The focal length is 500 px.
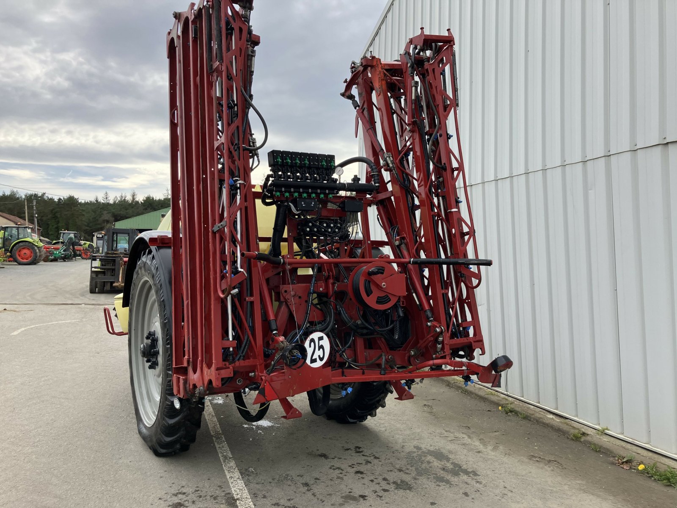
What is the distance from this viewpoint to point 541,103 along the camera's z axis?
16.2 ft

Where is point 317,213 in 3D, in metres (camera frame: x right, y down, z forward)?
(-0.15, -0.29, 3.60)

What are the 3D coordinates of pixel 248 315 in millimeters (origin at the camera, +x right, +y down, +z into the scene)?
(-560, 379, 3082)

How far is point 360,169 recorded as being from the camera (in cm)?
964

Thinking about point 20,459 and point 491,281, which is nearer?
point 20,459

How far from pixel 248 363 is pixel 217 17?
6.82 ft

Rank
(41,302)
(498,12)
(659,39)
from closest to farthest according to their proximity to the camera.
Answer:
(659,39) → (498,12) → (41,302)

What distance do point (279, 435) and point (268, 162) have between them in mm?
2323

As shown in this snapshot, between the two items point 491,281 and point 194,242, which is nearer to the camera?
point 194,242

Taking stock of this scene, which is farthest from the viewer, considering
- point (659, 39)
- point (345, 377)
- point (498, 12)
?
point (498, 12)

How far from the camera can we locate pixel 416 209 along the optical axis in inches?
154

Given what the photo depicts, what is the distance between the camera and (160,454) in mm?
3621

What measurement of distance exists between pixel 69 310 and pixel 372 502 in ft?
36.4

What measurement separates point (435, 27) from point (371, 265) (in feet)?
16.4

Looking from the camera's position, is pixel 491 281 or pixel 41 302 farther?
pixel 41 302

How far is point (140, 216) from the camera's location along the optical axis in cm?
5159

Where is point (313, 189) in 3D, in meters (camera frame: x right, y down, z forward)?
(-0.17, -0.46, 3.50)

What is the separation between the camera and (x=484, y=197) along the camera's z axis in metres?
5.86

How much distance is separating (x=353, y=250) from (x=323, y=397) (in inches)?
49.7

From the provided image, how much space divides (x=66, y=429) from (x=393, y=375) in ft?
9.82

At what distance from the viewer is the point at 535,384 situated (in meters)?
5.01

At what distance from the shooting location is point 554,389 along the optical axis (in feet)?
15.7

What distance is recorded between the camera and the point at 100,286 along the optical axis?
16453 mm
